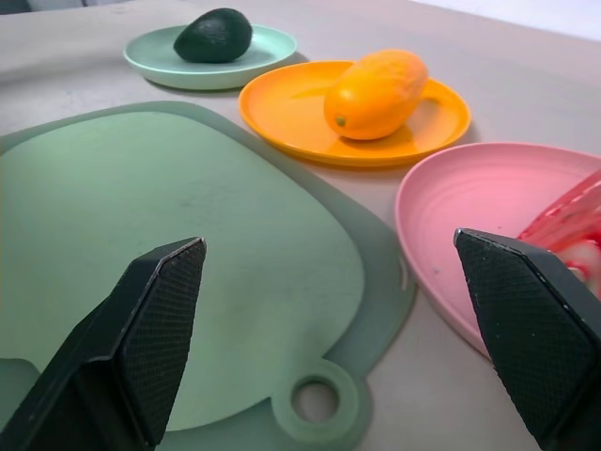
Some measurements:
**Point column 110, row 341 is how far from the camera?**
The camera is 5.9 cm from point column 110, row 341.

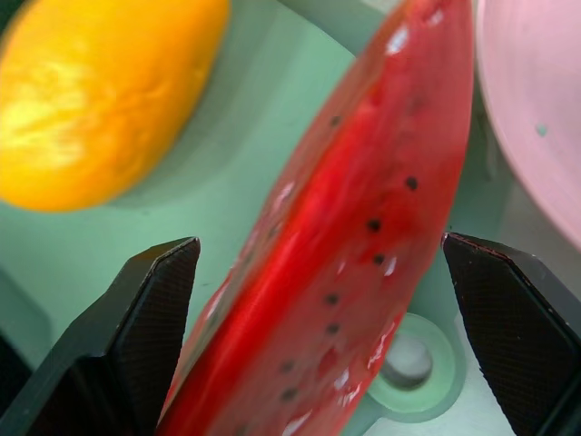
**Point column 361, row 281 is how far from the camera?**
The camera is 8.2 cm from point column 361, row 281.

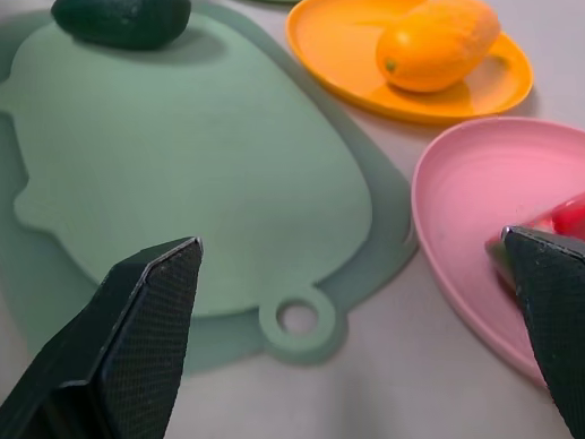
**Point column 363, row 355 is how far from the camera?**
The camera is 18.6 cm from point column 363, row 355.

